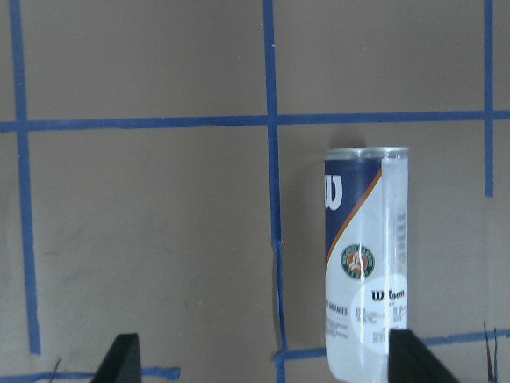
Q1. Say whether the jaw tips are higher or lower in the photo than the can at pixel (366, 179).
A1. lower

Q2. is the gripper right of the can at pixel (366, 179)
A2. nope

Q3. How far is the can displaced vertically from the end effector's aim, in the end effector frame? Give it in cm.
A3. up 5.0

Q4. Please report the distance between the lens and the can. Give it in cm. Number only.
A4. 34.7

